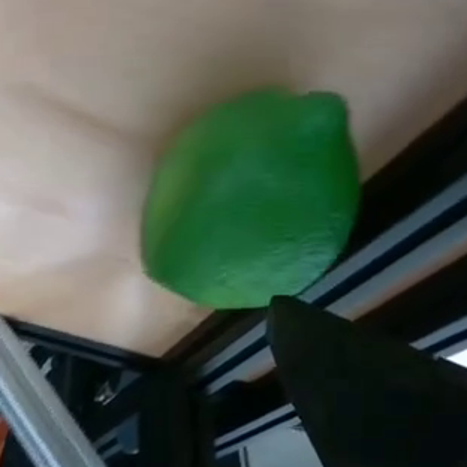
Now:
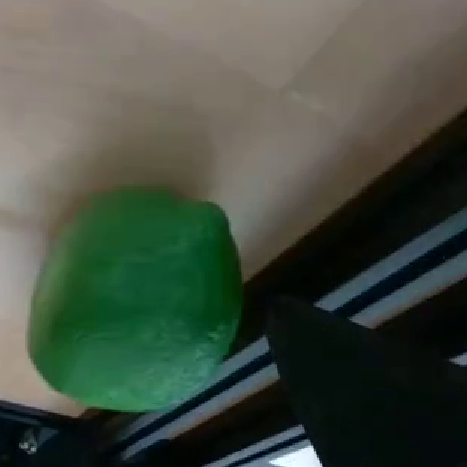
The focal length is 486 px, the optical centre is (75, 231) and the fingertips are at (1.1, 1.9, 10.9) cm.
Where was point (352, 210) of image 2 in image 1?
out of view
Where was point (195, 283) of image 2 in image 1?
[310, 179]
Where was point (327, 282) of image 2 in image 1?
[447, 177]
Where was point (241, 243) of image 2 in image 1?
[359, 140]
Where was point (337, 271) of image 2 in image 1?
[457, 164]
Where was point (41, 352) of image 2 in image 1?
[155, 257]
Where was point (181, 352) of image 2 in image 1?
[299, 246]
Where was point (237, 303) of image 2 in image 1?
[353, 200]
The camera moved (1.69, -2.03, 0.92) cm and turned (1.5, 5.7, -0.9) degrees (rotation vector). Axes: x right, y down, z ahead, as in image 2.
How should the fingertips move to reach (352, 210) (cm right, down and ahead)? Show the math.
In image 1: out of view, so can't triangulate
Estimated depth ≈ 11.8 cm
Right of the camera = (x - centre x) × depth / focal length = (352 - 75) × 11.8 / 486 = 6.7 cm
Down from the camera = (y - centre y) × depth / focal length = (210 - 231) × 11.8 / 486 = -0.5 cm
Offset = (right, down, depth) - fingertips = (6.7, -0.5, 11.8) - (1.1, 1.9, 10.9) = (5.6, -2.4, 0.9) cm
Would closing now pinch that exact spot? no
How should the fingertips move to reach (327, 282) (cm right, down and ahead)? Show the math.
In image 1: (447, 177)
Lens distortion: small
With the camera's turn undone = (447, 177) rotated by (-1.5, -5.7, 0.9) degrees = (375, 198)
Shift in y = 198 - 282 = -84 px
Pixels from centre = 198 - 231 = -33 px
Depth = (focal length × move down - pixels from centre × move ahead) / shift = (486 × (-2.03) - (-33) × 0.92) / (-84) = (-986.58 - (-30.36)) / (-84) = -956.22 / (-84) = 11.4 cm
Right of the camera = (x - centre x) × depth / focal length = (327 - 75) × 11.4 / 486 = 5.9 cm
Down from the camera = (y - centre y) × depth / focal length = (282 - 231) × 11.4 / 486 = 1.2 cm
Offset = (right, down, depth) - fingertips = (5.9, 1.2, 11.4) - (1.1, 1.9, 10.9) = (4.8, -0.7, 0.5) cm
Would closing now pinch that exact spot? maybe
